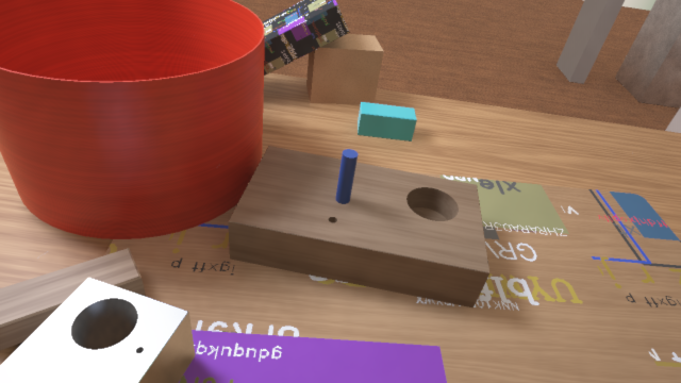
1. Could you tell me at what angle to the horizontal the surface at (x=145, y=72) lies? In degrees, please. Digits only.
90
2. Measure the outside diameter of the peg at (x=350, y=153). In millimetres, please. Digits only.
12
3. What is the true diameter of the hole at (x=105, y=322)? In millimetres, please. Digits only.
34
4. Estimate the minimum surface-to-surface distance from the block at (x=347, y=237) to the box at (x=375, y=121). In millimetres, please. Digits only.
118
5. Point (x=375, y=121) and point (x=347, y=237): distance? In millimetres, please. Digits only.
222
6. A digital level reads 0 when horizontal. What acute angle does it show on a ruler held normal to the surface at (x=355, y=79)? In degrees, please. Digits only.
0
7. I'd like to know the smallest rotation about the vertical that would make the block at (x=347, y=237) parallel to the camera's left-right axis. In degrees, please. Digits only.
9
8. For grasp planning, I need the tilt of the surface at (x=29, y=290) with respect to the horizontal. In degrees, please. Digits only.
0
